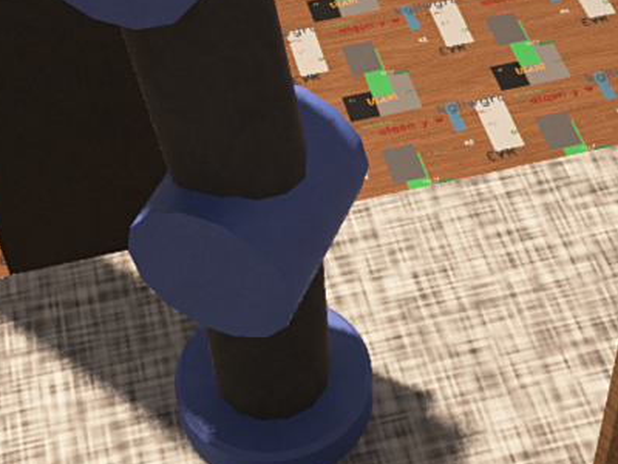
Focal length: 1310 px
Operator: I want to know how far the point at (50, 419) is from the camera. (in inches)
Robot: That's 34.6 inches.
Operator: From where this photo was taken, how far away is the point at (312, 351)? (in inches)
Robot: About 31.4 inches from the camera.
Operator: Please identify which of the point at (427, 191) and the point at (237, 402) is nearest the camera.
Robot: Closer: the point at (237, 402)
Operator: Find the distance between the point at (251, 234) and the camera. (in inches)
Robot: 26.2 inches or so.
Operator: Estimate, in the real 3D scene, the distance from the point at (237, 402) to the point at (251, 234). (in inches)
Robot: Roughly 7.6 inches.
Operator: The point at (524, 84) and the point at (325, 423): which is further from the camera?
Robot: I'd go with the point at (524, 84).
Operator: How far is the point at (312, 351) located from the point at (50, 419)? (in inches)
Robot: Estimated: 7.9 inches.
